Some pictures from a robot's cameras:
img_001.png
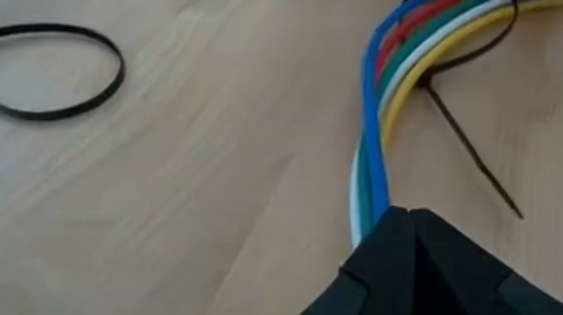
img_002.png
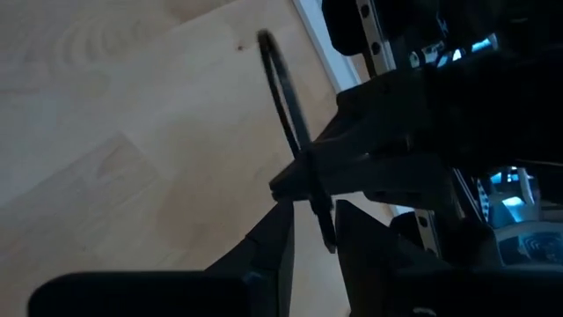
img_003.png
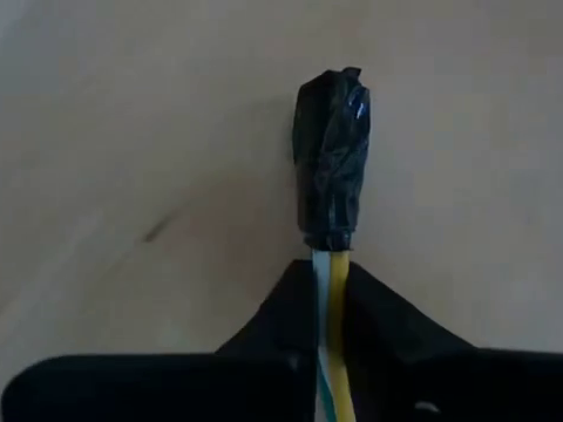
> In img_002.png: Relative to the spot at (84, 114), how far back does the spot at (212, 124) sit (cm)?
Approximately 5.9 centimeters
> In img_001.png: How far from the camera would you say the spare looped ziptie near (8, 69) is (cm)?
Approximately 23.2 centimeters
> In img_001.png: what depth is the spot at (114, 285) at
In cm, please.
Approximately 16.9 centimeters
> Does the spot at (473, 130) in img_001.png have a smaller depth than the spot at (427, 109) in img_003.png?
No
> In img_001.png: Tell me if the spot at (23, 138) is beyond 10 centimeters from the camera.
Yes
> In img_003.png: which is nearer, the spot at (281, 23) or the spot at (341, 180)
The spot at (341, 180)
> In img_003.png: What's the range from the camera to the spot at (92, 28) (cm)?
Approximately 11.2 centimeters
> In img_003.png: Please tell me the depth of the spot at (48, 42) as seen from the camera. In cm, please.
Approximately 11.1 centimeters
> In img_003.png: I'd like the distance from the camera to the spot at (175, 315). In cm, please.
Approximately 11.3 centimeters
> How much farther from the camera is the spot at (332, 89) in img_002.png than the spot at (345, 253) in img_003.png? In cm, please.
25.7 centimeters
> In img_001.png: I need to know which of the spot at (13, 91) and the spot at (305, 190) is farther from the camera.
The spot at (13, 91)
